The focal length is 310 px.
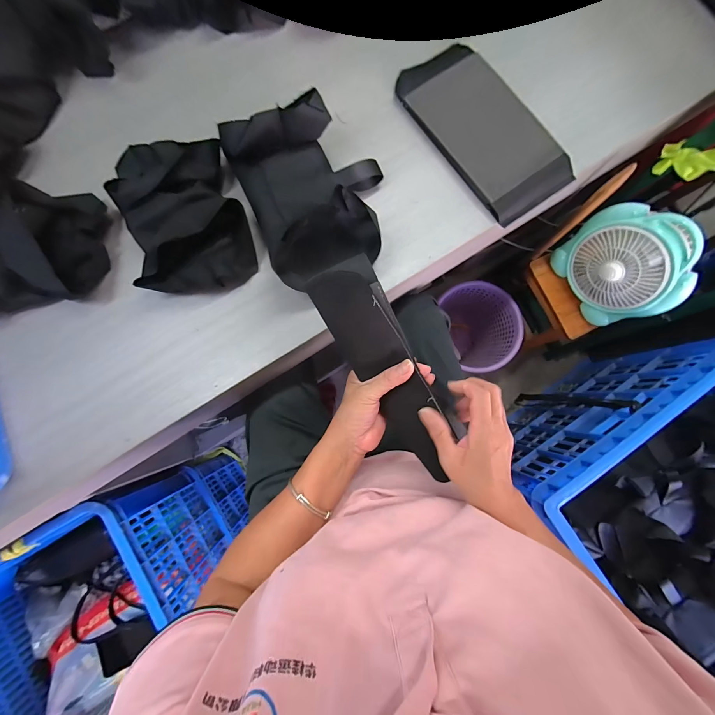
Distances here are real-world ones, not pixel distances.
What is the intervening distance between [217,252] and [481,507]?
45.0cm

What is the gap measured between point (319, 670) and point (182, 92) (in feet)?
2.53

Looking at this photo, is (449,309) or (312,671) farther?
(449,309)

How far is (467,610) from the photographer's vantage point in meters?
0.21

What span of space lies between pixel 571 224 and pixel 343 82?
52.6cm

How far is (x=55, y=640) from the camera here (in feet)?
2.10

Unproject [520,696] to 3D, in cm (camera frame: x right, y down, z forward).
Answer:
(8.6, 17.9, 16.2)

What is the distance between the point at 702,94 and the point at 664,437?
674mm

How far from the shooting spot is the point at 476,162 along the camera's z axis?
46.8cm

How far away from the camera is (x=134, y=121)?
500mm

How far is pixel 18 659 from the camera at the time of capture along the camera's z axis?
610 mm

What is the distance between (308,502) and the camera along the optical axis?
0.35 m

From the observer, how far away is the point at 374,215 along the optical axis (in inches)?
15.49

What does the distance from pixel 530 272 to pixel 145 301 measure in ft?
2.77

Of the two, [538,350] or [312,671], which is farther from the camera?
[538,350]

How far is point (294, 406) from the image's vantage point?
1.778 feet

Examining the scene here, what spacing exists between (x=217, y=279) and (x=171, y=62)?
39.9 cm

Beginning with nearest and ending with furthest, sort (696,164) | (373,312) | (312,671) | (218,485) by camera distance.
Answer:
(312,671) < (373,312) < (696,164) < (218,485)

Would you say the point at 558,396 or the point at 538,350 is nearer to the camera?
the point at 558,396

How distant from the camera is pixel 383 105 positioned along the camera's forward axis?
487 mm

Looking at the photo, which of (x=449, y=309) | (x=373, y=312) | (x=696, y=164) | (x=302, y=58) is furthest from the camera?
(x=449, y=309)

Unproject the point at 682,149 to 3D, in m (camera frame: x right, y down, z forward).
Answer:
(0.627, -0.401, 0.592)

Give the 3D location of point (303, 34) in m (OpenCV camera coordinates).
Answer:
(-0.088, -0.528, 0.501)
